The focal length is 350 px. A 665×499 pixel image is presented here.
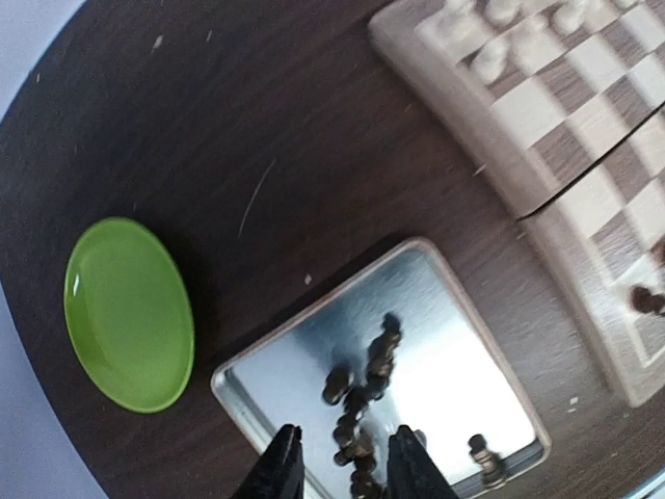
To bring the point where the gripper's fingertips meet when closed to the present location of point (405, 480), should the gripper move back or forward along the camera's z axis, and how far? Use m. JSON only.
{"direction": "back", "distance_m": 0.025}

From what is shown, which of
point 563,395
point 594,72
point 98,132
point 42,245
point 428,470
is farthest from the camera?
point 42,245

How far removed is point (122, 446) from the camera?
26.6 centimetres

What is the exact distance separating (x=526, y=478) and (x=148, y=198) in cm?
34.6

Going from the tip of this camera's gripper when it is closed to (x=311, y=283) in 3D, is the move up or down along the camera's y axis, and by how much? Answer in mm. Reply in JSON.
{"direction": "up", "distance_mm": 38}

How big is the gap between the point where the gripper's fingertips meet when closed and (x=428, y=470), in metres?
0.032

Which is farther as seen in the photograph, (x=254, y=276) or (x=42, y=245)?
(x=42, y=245)

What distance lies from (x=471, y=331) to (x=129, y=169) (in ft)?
0.906

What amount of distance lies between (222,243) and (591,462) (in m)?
0.307

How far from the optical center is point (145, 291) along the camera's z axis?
0.237 m

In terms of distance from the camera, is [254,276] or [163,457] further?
[163,457]

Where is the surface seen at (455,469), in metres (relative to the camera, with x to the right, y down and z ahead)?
(0.077, 0.142, 0.200)

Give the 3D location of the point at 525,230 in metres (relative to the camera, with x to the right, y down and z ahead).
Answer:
(0.105, -0.017, 0.182)

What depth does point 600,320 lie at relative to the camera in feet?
0.507

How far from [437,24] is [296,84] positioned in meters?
0.097

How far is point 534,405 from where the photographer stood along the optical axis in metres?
0.188

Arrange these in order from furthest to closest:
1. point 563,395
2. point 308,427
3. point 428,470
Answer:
point 308,427
point 563,395
point 428,470

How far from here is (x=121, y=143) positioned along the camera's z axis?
242 millimetres

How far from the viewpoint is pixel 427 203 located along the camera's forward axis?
19.6 centimetres

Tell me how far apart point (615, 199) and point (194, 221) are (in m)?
0.264

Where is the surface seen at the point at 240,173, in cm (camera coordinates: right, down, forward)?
(-6.7, -5.7, 21.9)

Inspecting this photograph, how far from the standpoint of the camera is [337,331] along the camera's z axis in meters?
0.211

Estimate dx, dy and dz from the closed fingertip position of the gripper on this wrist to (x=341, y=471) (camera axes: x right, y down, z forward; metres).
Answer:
(-0.002, 0.097, 0.125)

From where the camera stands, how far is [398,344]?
20.0cm

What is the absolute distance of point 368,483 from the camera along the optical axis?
0.187 metres

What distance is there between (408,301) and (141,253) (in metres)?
0.193

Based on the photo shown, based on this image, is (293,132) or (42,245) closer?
(293,132)
